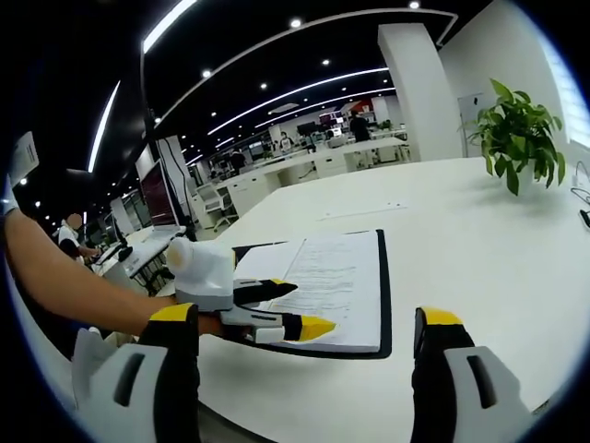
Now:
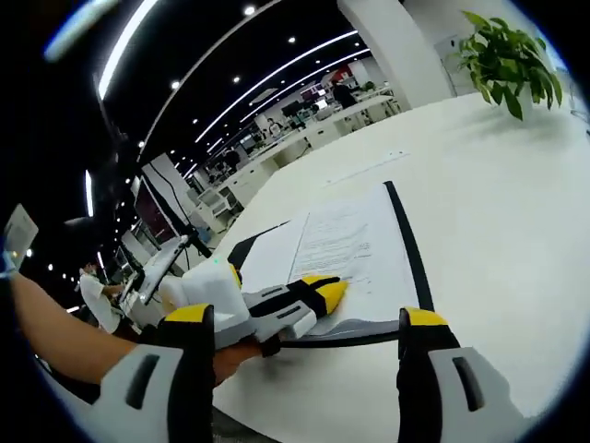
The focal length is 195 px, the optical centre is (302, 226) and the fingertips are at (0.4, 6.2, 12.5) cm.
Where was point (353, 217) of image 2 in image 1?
[343, 254]
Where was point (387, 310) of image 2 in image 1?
[358, 337]
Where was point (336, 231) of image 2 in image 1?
[325, 262]
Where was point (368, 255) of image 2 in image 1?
[350, 290]
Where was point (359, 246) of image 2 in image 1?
[344, 282]
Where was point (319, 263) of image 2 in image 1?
[305, 285]
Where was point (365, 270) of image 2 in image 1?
[345, 301]
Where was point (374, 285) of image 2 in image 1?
[350, 313]
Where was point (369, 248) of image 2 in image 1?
[352, 285]
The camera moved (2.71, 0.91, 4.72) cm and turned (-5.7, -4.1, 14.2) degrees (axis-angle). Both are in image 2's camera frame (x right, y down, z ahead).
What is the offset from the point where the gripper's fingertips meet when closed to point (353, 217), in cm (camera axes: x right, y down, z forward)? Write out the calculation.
In image 1: (343, 254)
Lens distortion: small
Without the rotation = (343, 254) rotated by (5.7, 4.1, -14.2) degrees = (361, 222)
Shift in x = 361 - 353 = 8 px, too small to triangulate
Estimated depth ≈ 34.0 cm
Right of the camera ≈ 9.1 cm
Down from the camera ≈ -1.6 cm
From the fingertips = (right, down, depth) - fingertips = (9.1, -1.6, 34.0) - (0.4, 6.2, 12.5) = (8.7, -7.8, 21.5) cm
Would closing now pinch that exact spot? no
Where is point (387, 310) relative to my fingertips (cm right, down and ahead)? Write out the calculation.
In image 1: (358, 337)
Lens distortion: too large to triangulate
Estimated depth ≈ 17.3 cm
Right of the camera ≈ 8.7 cm
Down from the camera ≈ 8.6 cm
From the fingertips = (right, down, depth) - fingertips = (8.7, 8.6, 17.3) - (0.4, 6.2, 12.5) = (8.3, 2.4, 4.8) cm
Would closing now pinch that exact spot? no
